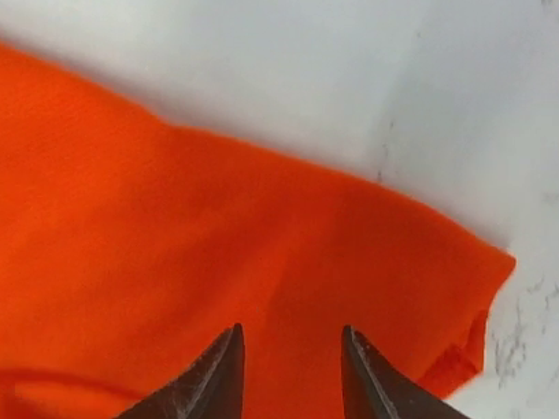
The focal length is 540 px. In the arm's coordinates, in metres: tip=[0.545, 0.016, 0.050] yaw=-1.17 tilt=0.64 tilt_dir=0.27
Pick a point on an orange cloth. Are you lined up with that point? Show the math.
Orange cloth: at (60, 234)
Spot straight below the gripper: (283, 315)
Offset right in the image ≈ -0.068 m
Offset up in the image ≈ 0.028 m
Image right, in the arm's axes = (cos(yaw), sin(yaw)) = (cos(-1.17), sin(-1.17)) = (0.390, -0.921)
Image up, in the arm's axes = (-sin(yaw), cos(yaw)) = (0.921, 0.390)
Move = offset right · image right + offset up · image up = -0.068 · (0.390, -0.921) + 0.028 · (0.921, 0.390) = (-0.001, 0.074) m
Goal = tip + move = (0.545, 0.016) + (-0.001, 0.074) = (0.544, 0.090) m
Length of the move = √((-0.001)² + 0.074²) = 0.074 m
Lined up (within 0.02 m)? 0.074 ≥ 0.02, so no
